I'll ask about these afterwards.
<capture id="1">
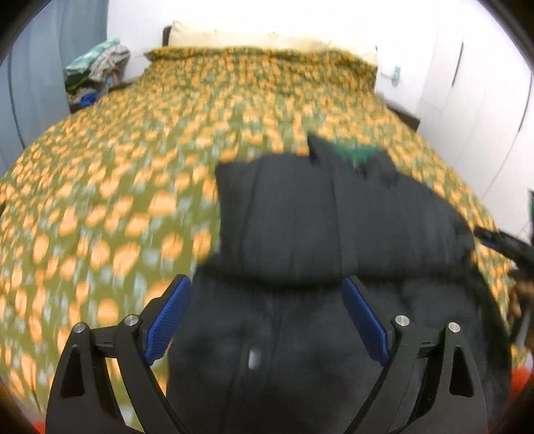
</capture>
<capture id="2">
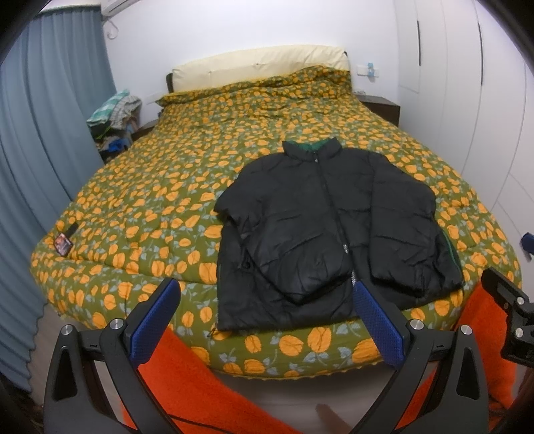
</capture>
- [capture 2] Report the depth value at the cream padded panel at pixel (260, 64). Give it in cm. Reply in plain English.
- Around 136.8 centimetres.
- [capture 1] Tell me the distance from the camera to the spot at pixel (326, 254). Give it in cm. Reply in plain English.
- Maybe 21.3 centimetres.
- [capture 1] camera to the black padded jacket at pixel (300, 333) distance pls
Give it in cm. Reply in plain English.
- I'd estimate 17.3 centimetres.
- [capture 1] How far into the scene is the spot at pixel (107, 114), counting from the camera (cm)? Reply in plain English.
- Estimated at 57.1 centimetres.
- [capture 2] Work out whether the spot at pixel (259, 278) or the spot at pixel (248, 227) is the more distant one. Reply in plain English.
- My answer is the spot at pixel (248, 227).
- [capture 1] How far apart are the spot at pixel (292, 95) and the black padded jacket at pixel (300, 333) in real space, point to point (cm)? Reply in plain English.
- 95.3 centimetres or so.
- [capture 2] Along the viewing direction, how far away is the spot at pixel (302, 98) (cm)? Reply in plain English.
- Around 134.6 centimetres.
